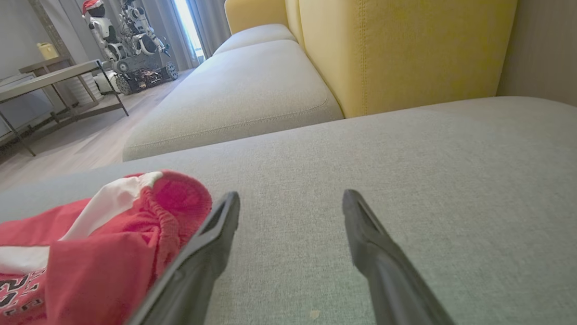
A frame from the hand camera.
[request] Depth reading at the surface at <346, 68> (centimeters)? Reply in plain English.
[reply] Maybe 56.0 cm.
[request] Which is more close to camera, the surface at <459, 147> or the surface at <54, 227>? Reply in plain English.
[reply] The surface at <54, 227> is closer.
[request] How far does the camera sit from the surface at <535, 307> (centimeters)? Reply in plain English.
[reply] That's 13.8 cm.
[request] Estimate the distance between the camera and the surface at <282, 236>. Use centimeters. Reply in plain English.
[reply] The depth is 21.3 cm.
[request] Range to the surface at <379, 279> (centimeters)? Reply in plain English.
[reply] About 7.2 cm from the camera.
[request] dist the surface at <282, 236> to the surface at <199, 129> (centimeters)? Reply in plain English.
[reply] Looks like 46.4 cm.
[request] What's the camera's distance to the surface at <199, 129> (centimeters)? Reply in plain English.
[reply] About 60.5 cm from the camera.
